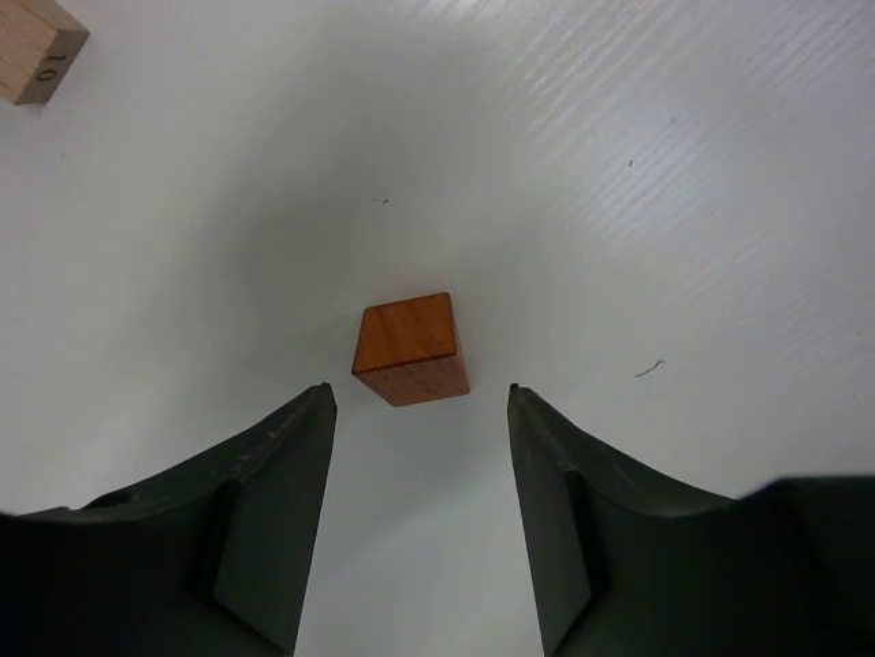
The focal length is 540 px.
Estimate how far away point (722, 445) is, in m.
0.212
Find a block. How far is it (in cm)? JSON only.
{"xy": [408, 352], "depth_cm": 14.9}
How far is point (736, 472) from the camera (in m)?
0.219
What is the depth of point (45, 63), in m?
0.134
